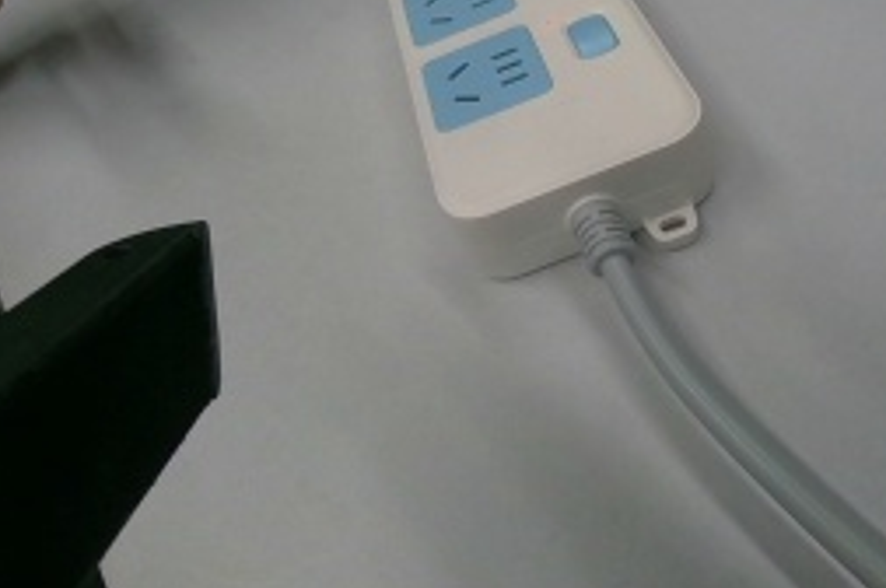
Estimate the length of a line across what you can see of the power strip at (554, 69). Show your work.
Actual size ≈ 7.1 cm
Edges: (413, 105), (661, 43)
Apparent size = sqrt((661 - 413)^2 + (105 - 43)^2) = 256 px
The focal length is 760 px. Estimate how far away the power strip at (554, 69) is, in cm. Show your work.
Depth = focal length * actual size / apparent size = 760 * 7.1 / 256 = 21.1 cm
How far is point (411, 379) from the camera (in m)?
0.196
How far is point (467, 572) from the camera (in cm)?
16.1
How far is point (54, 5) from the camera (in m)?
0.430
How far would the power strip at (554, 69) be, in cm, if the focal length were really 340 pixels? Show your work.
Depth = focal length * actual size / apparent size = 340 * 7.1 / 256 = 9.4 cm
